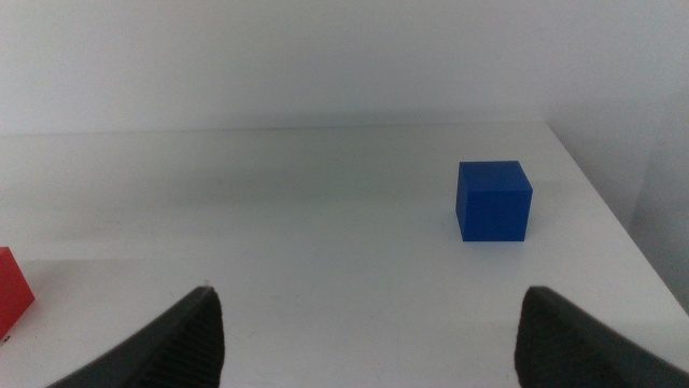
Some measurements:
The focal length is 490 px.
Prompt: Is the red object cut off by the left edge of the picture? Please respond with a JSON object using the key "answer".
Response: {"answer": "yes"}

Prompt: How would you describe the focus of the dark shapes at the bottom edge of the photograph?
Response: Blurred and out of focus

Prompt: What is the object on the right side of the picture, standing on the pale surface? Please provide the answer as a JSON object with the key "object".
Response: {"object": "blue cube"}

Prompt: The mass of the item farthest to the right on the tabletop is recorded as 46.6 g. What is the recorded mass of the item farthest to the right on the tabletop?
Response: 46.6 g

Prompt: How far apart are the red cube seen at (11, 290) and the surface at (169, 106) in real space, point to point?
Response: Roughly 13.8 in.

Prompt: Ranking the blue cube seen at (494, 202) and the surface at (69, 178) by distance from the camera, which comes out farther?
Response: The surface at (69, 178).

